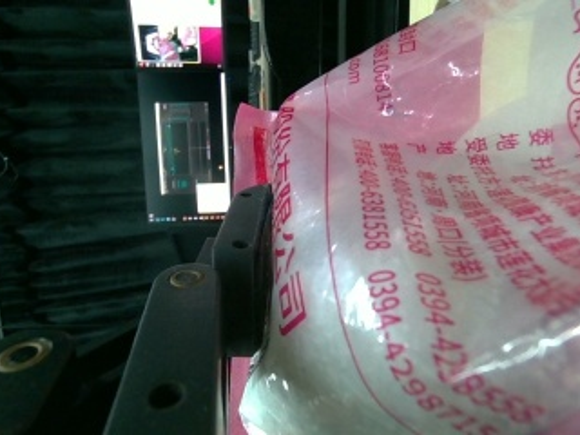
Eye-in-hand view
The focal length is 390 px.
Operator: Compute the depth of the bag at pixel x=477, y=225 in camera coordinates.
Robot: That's 8.5cm.
Operator: How far back is point x=89, y=124 relative to point x=499, y=296, as seen by the camera?
Robot: It's 201.2cm farther away.
Operator: Give an estimate of the distance between point x=89, y=124 and the bag at pixel x=477, y=225.
Robot: My estimate is 232.7cm.
Operator: Please compare point x=109, y=307 and point x=399, y=198 and say which is nearer to the camera.
Robot: That's point x=399, y=198.
Operator: Does point x=17, y=247 lie farther from the camera than point x=312, y=136?
Robot: Yes.
Operator: Give the depth of point x=57, y=138 relative to the camera.
Robot: I'd estimate 208.3cm.
Operator: From point x=499, y=296, how far is point x=57, y=138?
Robot: Somewhere around 241.2cm.
Operator: So how far is point x=109, y=307 from point x=399, y=198?
Robot: I get 246.7cm.
